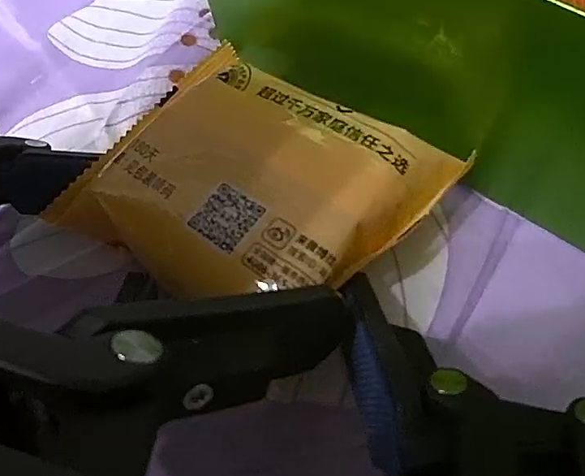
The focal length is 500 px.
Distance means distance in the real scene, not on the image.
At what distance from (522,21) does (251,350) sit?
8.0cm

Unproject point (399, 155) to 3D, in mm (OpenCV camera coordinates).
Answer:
(25, -19, 113)

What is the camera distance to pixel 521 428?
0.071 metres

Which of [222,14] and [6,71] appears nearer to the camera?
[222,14]

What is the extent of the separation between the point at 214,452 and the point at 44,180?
0.271 ft

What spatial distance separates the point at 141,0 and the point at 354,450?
0.200m

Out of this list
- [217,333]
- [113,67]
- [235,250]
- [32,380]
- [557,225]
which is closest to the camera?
[32,380]

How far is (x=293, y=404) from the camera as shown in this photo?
4.50 inches

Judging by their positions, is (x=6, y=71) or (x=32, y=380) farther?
(x=6, y=71)

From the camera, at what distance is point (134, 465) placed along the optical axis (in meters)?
0.049

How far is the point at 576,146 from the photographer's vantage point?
10.1cm

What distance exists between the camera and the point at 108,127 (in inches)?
6.42

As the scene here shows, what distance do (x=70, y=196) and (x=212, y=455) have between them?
0.074 meters

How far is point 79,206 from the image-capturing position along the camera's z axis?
121mm

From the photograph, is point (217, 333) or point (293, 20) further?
point (293, 20)

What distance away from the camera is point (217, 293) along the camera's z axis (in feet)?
0.328

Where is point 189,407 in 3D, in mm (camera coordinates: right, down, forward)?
(-14, 25, 68)

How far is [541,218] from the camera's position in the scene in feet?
0.420

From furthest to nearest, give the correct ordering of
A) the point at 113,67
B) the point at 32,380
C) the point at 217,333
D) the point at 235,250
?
the point at 113,67 > the point at 235,250 > the point at 217,333 > the point at 32,380

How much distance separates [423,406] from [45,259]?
115mm

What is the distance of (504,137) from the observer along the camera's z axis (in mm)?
115

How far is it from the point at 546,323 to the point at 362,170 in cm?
6.4

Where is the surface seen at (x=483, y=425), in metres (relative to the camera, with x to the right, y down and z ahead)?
(0.029, 0.029, 0.068)
